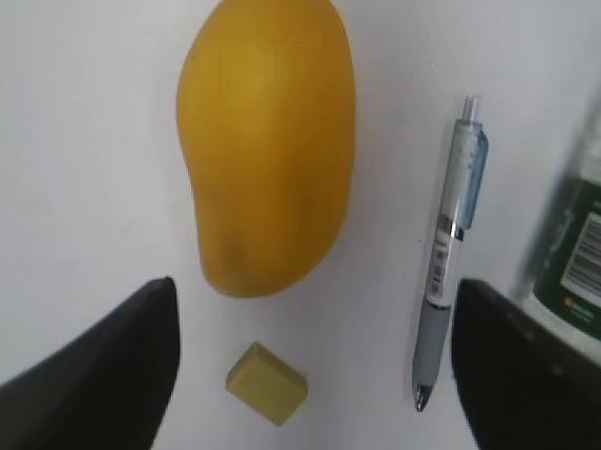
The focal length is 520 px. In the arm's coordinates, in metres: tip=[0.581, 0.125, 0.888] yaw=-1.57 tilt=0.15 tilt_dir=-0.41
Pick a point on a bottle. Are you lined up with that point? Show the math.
Bottle: at (579, 286)
Going straight down, the gripper lands at: (301, 239)
Offset right in the picture ~ 0.107 m
Offset up in the picture ~ -0.023 m
Picture right, in the arm's axes = (cos(yaw), sin(yaw)) = (cos(-1.57), sin(-1.57)) = (0.001, -1.000)
Picture up, in the arm's axes = (-sin(yaw), cos(yaw)) = (1.000, 0.001)
Move = offset right * picture right + offset up * picture up = 0.107 * (0.001, -1.000) + (-0.023) * (1.000, 0.001) = (-0.023, -0.107) m
Target = tip + move = (0.581, 0.125) + (-0.023, -0.107) = (0.558, 0.018) m
Length of the move = sqrt((-0.023)**2 + (-0.107)**2) = 0.109 m
Lined up (within 0.02 m)? 0.109 >= 0.02, so no
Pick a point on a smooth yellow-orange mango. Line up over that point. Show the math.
Smooth yellow-orange mango: at (266, 96)
Going straight down, the gripper lands at: (301, 239)
Offset right in the picture ~ -0.012 m
Offset up in the picture ~ 0.049 m
Picture right, in the arm's axes = (cos(yaw), sin(yaw)) = (cos(-1.57), sin(-1.57)) = (0.001, -1.000)
Picture up, in the arm's axes = (-sin(yaw), cos(yaw)) = (1.000, 0.001)
Move = offset right * picture right + offset up * picture up = -0.012 * (0.001, -1.000) + 0.049 * (1.000, 0.001) = (0.049, 0.012) m
Target = tip + move = (0.581, 0.125) + (0.049, 0.012) = (0.630, 0.137) m
Length of the move = sqrt(0.049**2 + 0.012**2) = 0.050 m
Lined up before moving (within 0.02 m)? 0.050 >= 0.02, so no
